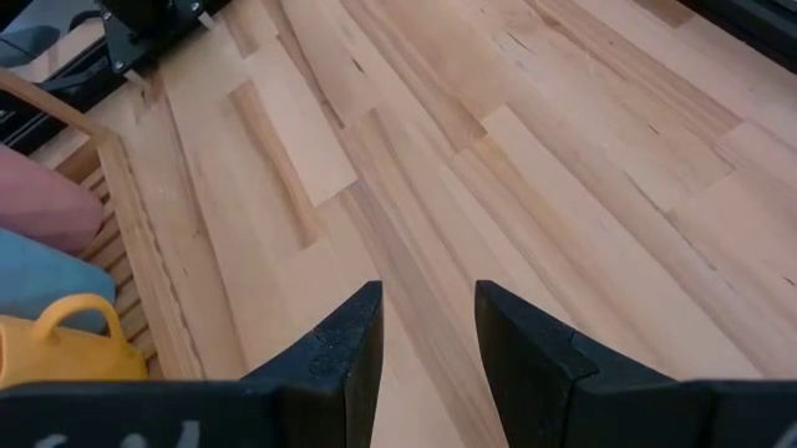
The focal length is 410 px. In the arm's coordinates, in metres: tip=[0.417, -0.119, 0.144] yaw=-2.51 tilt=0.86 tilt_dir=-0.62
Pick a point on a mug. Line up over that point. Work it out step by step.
Mug: at (51, 352)
Spot straight below the gripper: (503, 360)
Offset right in the image ≈ -0.247 m
Offset up in the image ≈ 0.004 m
Image right, in the arm's axes = (cos(yaw), sin(yaw)) = (cos(-2.51), sin(-2.51)) = (-0.807, -0.590)
Image up, in the arm's axes = (-sin(yaw), cos(yaw)) = (0.590, -0.807)
Move = offset right · image right + offset up · image up = -0.247 · (-0.807, -0.590) + 0.004 · (0.590, -0.807) = (0.202, 0.143) m
Target = tip + move = (0.417, -0.119) + (0.202, 0.143) = (0.619, 0.024) m
Length of the move = √(0.202² + 0.143²) = 0.247 m
Lined up before the move (within 0.02 m)? 0.247 ≥ 0.02, so no
